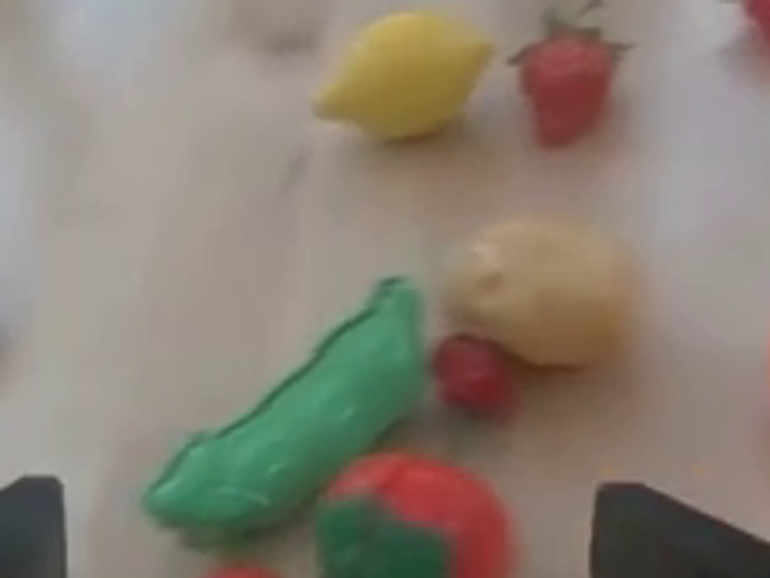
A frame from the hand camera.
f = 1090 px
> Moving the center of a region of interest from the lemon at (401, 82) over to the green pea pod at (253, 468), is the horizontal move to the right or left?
left
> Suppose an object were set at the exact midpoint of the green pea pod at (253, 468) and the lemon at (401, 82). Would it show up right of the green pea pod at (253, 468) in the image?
yes
